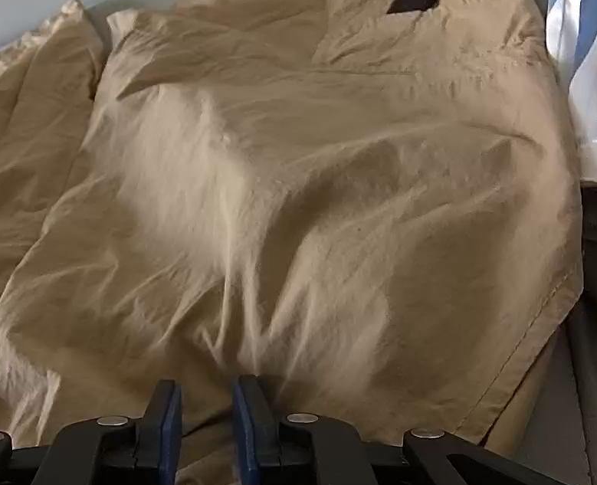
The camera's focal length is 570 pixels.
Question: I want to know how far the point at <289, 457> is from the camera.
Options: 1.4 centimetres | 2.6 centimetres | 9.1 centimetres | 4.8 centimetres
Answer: 9.1 centimetres

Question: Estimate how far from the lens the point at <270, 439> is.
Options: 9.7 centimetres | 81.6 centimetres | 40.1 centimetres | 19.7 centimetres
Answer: 9.7 centimetres

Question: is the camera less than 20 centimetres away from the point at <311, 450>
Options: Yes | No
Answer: Yes

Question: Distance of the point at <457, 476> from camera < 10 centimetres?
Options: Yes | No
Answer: Yes

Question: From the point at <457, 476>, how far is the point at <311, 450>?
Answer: 2.5 centimetres

